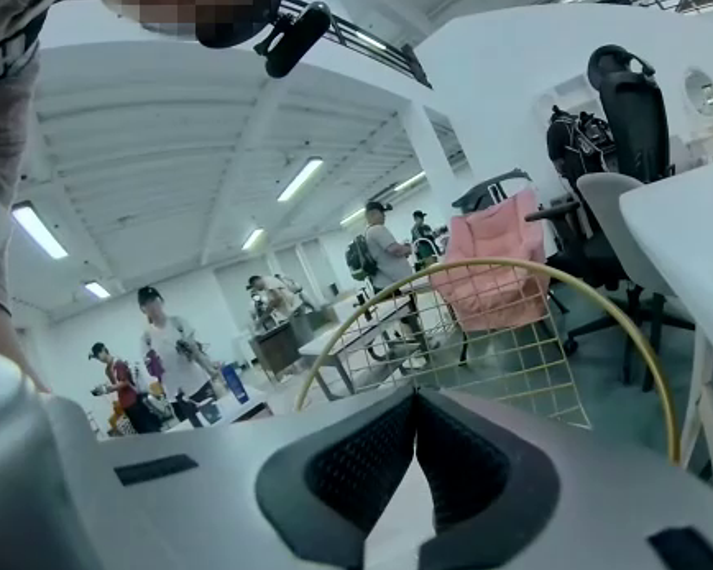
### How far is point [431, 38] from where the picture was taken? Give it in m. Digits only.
2.556

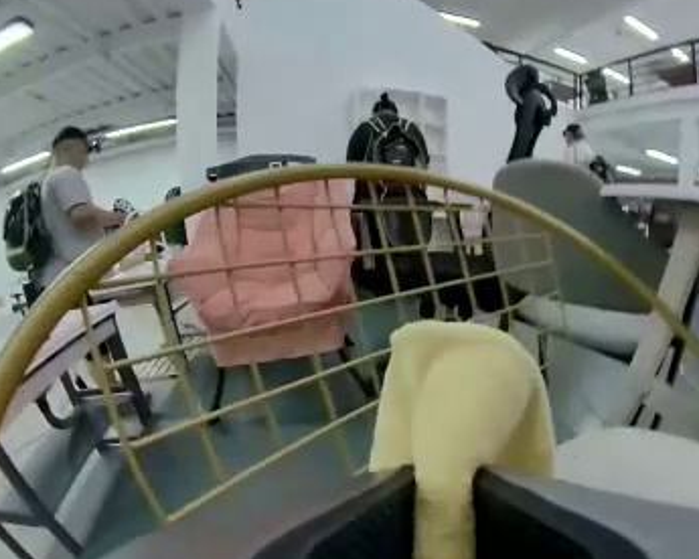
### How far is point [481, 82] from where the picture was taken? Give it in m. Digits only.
3.075

